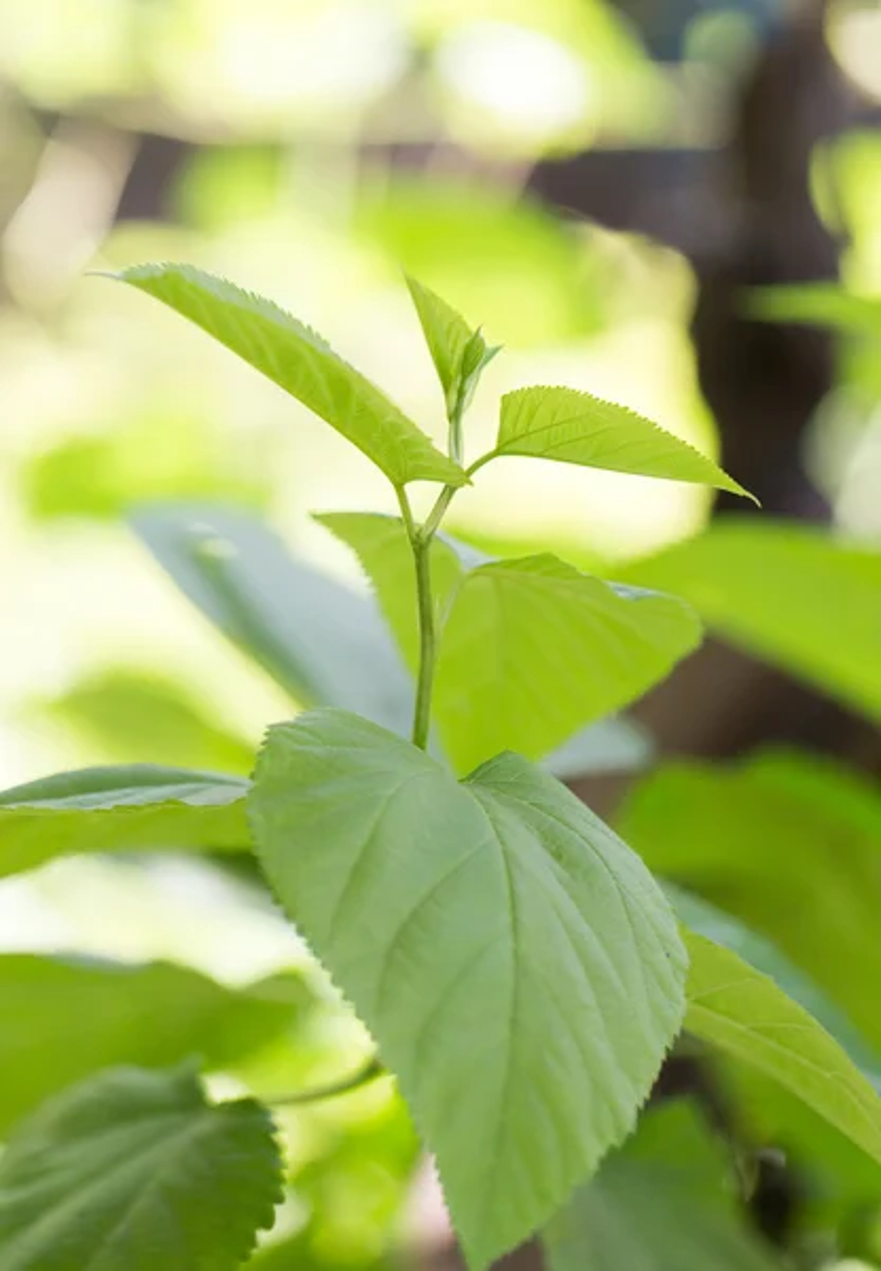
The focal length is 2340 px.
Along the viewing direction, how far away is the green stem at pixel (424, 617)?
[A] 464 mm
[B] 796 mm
[A] 464 mm
